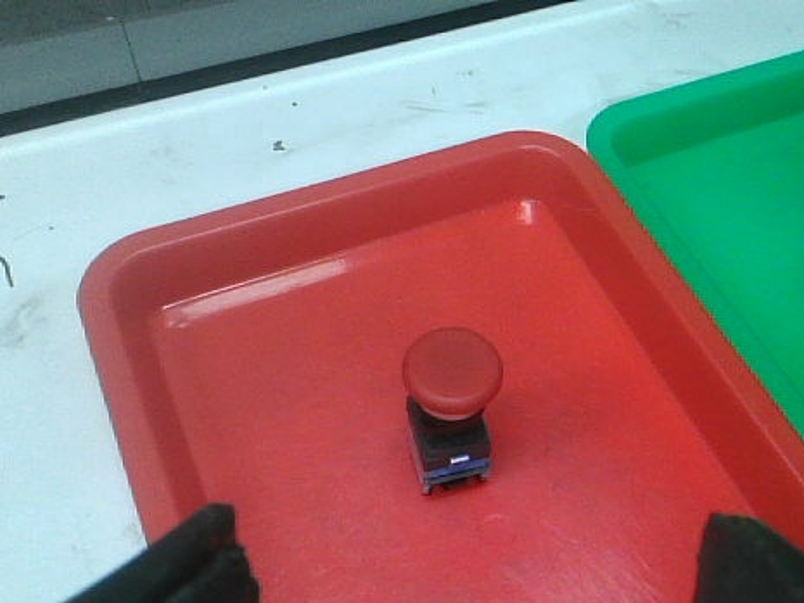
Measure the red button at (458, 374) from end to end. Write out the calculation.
Real span ≈ 3.7 cm
Edge pixels: (403, 374), (502, 374)
Apparent span = 502 - 403 = 99 px
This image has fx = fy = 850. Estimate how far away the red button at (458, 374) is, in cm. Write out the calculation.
Distance from the camera = focal length * real span / apparent span = 850 * 3.7 / 99 = 31.8 cm
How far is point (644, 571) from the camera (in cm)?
35.4
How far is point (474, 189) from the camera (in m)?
0.452
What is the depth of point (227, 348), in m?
0.403
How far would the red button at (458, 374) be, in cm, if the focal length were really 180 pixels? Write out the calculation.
Distance from the camera = focal length * real span / apparent span = 180 * 3.7 / 99 = 6.7 cm
